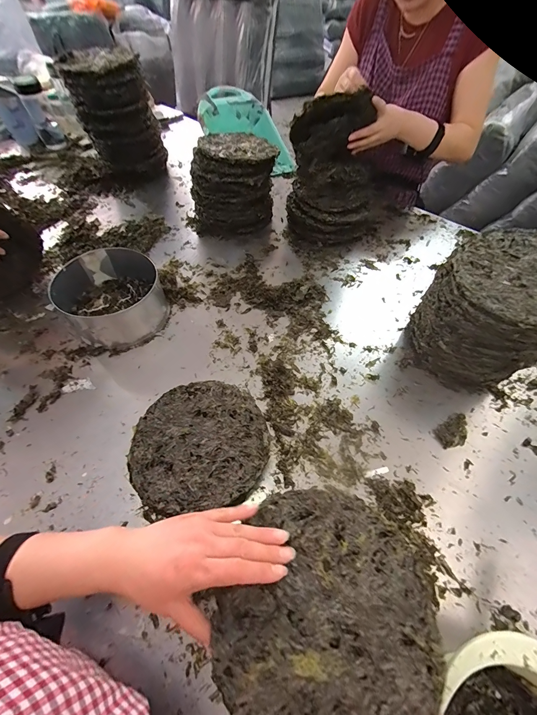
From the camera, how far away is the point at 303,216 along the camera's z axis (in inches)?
29.46

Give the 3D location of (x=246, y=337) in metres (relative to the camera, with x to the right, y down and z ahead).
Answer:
(-0.044, -0.041, 0.605)

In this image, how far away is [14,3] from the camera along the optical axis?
134.2 centimetres

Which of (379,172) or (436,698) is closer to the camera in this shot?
(436,698)

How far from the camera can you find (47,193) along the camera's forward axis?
0.933m

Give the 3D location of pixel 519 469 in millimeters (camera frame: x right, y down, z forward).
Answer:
(392, 176, 469)

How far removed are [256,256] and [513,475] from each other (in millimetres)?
662

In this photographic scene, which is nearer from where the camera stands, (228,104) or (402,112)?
(402,112)

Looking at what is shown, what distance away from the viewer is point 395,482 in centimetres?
44.9

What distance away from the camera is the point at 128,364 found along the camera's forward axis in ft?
1.837

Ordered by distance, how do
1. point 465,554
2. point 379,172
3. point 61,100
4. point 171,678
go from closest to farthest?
point 171,678, point 465,554, point 379,172, point 61,100

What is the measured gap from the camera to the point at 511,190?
1419 mm

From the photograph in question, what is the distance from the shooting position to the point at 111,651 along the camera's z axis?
13.31 inches

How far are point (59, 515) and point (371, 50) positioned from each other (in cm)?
125.3

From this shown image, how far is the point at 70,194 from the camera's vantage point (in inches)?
36.03

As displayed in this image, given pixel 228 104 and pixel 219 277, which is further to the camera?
pixel 228 104

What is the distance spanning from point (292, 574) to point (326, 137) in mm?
832

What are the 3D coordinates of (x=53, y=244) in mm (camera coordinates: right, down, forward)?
(-567, -299, 790)

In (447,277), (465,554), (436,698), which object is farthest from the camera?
(447,277)

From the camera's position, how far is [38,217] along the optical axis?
0.838 meters

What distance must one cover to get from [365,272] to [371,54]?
61.8 cm

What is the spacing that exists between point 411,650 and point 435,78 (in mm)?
1131

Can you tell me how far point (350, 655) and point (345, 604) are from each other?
3.3 cm
